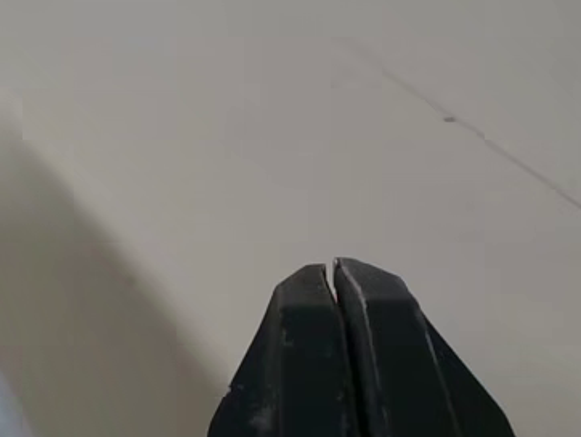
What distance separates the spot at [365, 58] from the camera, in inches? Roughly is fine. 10 inches
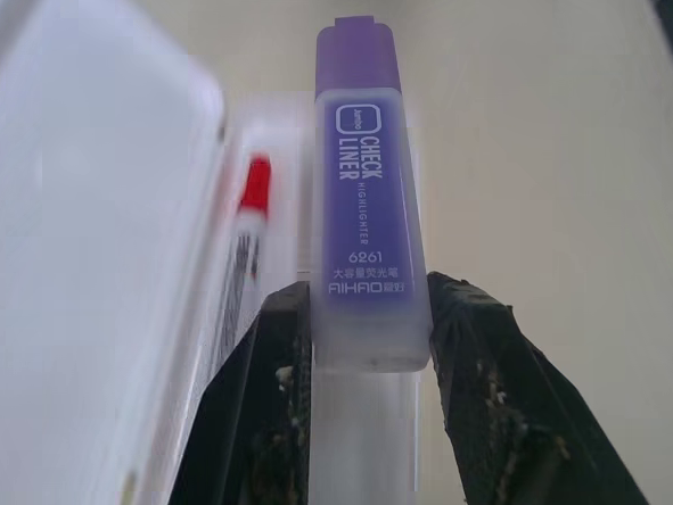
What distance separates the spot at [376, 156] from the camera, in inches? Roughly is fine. 4 inches
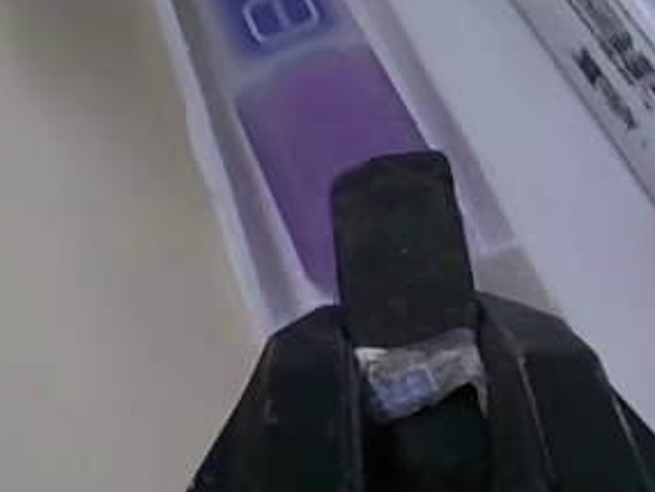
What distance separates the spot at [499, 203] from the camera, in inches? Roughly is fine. 6 inches
